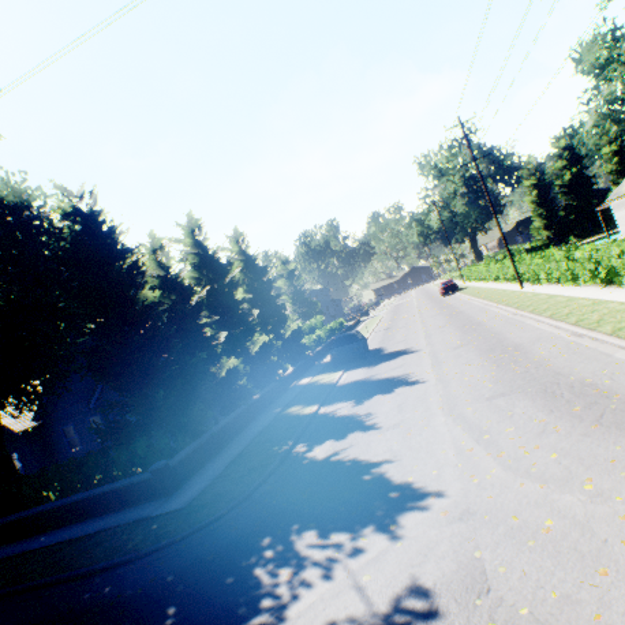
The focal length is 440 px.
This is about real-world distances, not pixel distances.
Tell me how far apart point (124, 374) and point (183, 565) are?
26.2ft

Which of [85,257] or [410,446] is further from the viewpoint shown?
[85,257]

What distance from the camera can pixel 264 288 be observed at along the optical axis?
97.5 feet

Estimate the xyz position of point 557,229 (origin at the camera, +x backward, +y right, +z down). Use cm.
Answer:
(-5837, 3190, -1059)

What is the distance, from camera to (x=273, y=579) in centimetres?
612

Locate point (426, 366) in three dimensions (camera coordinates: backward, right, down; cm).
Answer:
(-1670, 432, 210)

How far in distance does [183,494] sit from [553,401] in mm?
9308

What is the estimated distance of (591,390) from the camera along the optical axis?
342 inches

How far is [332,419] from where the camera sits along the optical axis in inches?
554

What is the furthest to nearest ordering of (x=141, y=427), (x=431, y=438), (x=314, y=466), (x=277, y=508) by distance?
(x=141, y=427)
(x=314, y=466)
(x=431, y=438)
(x=277, y=508)

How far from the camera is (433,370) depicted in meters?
15.6

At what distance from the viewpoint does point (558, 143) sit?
188 feet

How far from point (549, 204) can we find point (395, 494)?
61.1 metres

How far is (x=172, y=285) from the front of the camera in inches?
739

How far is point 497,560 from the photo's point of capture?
16.1ft

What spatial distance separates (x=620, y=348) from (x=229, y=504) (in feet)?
32.3

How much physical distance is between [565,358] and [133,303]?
13599 mm

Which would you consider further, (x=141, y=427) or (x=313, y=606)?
(x=141, y=427)

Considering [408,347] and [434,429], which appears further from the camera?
[408,347]

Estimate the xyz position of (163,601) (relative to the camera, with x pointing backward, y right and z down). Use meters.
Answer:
(-6.62, -2.35, 4.55)

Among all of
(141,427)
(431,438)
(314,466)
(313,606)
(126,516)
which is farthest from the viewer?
(141,427)

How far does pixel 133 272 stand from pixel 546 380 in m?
13.1

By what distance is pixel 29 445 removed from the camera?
24.2 metres
